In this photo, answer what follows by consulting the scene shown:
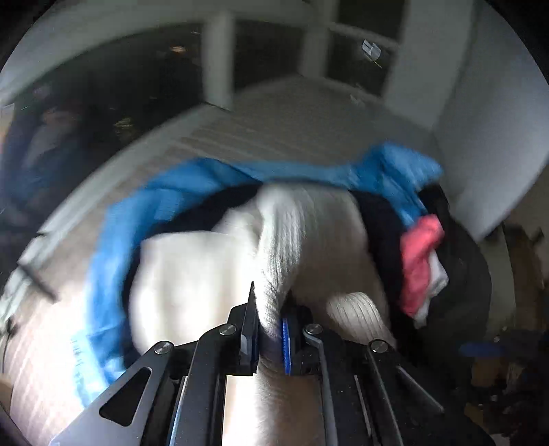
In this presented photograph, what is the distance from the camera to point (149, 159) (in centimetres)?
39.5

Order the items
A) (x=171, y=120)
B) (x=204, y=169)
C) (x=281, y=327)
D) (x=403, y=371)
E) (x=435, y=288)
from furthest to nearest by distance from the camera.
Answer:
1. (x=171, y=120)
2. (x=204, y=169)
3. (x=435, y=288)
4. (x=281, y=327)
5. (x=403, y=371)

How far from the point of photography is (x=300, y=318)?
83mm

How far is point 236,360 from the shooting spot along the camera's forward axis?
6.6cm

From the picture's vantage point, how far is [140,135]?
0.41 m

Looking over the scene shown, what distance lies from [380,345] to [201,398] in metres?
0.06

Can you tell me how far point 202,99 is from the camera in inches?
20.08

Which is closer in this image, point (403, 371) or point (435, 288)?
point (403, 371)

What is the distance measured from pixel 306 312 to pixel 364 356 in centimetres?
3.3

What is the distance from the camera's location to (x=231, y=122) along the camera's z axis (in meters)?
0.50

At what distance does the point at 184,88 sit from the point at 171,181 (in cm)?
35.2

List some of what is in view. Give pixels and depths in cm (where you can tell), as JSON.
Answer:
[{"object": "striped bed", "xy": [274, 113], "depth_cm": 54.9}, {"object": "cream knit garment", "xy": [302, 233]}]

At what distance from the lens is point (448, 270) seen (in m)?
0.16

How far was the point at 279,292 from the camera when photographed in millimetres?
92

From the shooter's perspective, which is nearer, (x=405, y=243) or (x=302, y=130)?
(x=405, y=243)

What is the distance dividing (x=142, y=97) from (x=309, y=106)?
51.3cm

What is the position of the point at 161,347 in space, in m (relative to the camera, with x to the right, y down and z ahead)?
(-0.039, 0.041, 0.060)

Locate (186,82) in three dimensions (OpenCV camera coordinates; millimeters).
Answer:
(-228, -399, 422)
